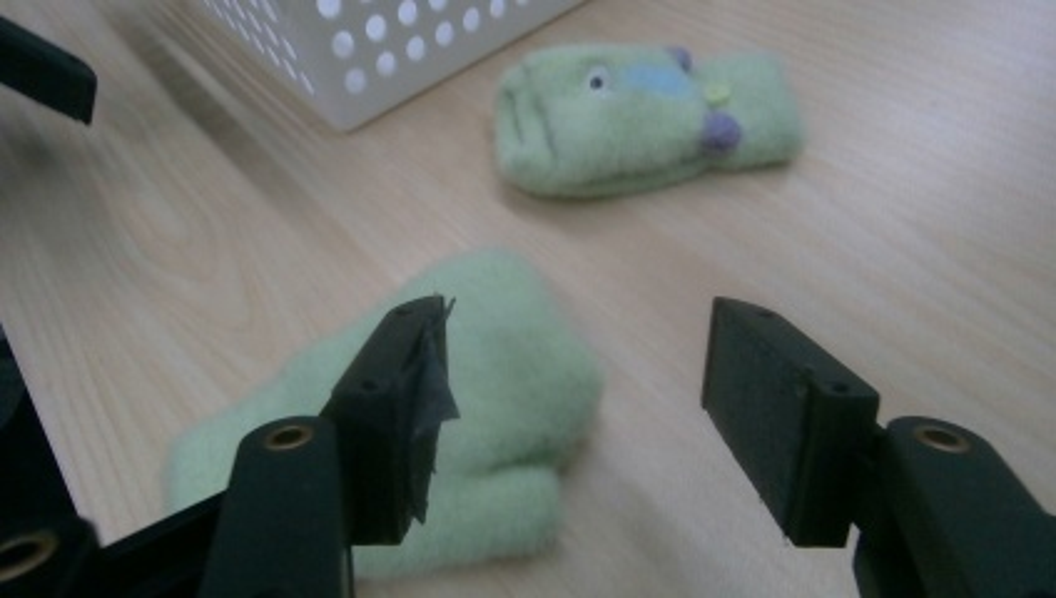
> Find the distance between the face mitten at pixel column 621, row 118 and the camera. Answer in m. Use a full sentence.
The face mitten at pixel column 621, row 118 has a depth from the camera of 0.187 m.
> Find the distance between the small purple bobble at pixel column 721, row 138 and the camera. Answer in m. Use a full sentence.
The small purple bobble at pixel column 721, row 138 has a depth from the camera of 0.190 m.
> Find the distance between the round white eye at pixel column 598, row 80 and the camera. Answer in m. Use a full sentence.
The round white eye at pixel column 598, row 80 has a depth from the camera of 0.202 m.
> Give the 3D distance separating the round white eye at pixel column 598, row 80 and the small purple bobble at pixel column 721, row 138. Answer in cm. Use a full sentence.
The distance separating the round white eye at pixel column 598, row 80 and the small purple bobble at pixel column 721, row 138 is roughly 5.0 cm.
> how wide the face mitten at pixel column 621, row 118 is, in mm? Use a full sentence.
The face mitten at pixel column 621, row 118 has a width of 55 mm.
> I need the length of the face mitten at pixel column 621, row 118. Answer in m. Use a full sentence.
The real-world length of the face mitten at pixel column 621, row 118 comes to approximately 0.111 m.
